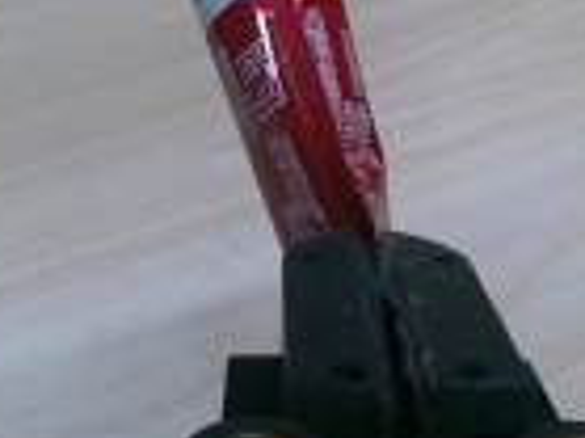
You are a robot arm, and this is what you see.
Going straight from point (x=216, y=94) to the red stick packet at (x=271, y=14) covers 11.2 centimeters.
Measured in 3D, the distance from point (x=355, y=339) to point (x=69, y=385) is 11.7 centimeters.
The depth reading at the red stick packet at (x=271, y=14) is 11.8 centimeters.
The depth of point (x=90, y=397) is 18.7 centimeters.
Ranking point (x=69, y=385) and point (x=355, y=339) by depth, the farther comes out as point (x=69, y=385).
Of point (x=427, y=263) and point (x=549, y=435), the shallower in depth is point (x=549, y=435).
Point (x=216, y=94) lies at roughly 22.8 centimeters from the camera.
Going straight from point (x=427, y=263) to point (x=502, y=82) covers 14.3 centimeters.
